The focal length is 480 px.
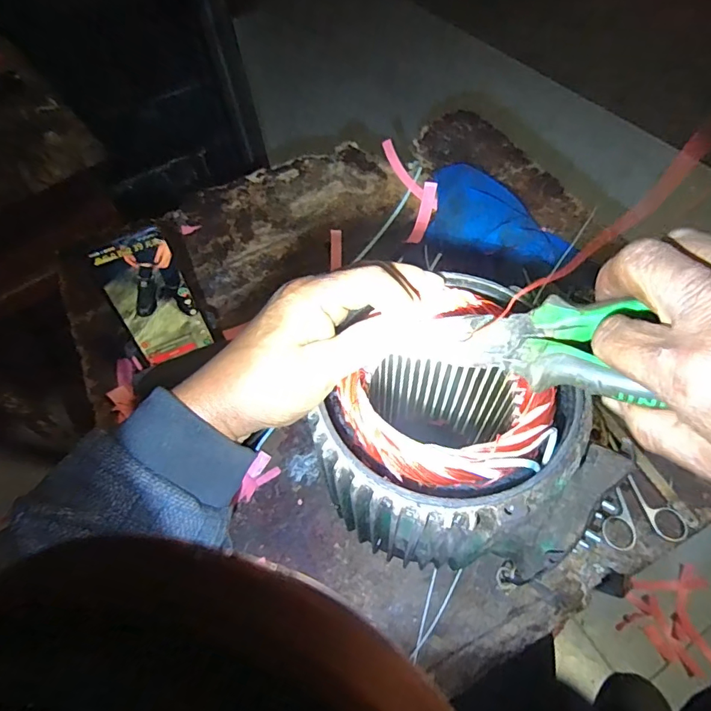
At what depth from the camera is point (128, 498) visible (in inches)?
9.70

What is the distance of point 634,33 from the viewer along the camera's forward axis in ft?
7.024

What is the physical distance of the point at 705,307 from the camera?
0.187 m

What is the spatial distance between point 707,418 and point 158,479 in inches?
9.97

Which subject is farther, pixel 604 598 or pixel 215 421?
pixel 604 598

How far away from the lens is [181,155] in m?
1.146

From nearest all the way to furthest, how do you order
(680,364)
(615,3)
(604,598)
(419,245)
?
(680,364)
(419,245)
(604,598)
(615,3)

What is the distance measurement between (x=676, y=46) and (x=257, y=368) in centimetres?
266.8

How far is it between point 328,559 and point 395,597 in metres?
0.073

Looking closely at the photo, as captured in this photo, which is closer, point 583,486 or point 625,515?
point 583,486

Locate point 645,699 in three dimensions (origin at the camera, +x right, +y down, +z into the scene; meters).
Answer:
(0.517, 0.613, 0.849)

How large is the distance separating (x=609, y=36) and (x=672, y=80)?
13.78 inches

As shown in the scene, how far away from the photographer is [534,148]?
6.036 ft

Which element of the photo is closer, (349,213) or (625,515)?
(625,515)

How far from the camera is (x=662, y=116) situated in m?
2.191

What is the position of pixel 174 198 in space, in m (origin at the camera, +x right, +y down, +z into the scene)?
(-0.456, -0.394, 1.196)

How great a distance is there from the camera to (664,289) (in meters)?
0.202

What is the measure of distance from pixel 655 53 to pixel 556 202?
2.061 meters

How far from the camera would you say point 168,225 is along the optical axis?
2.415 ft

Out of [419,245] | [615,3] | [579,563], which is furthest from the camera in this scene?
[615,3]

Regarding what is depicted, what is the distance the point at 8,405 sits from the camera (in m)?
0.882

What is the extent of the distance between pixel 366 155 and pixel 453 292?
1.789ft

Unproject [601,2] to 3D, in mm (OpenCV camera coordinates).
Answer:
(1082, -1554, 2098)
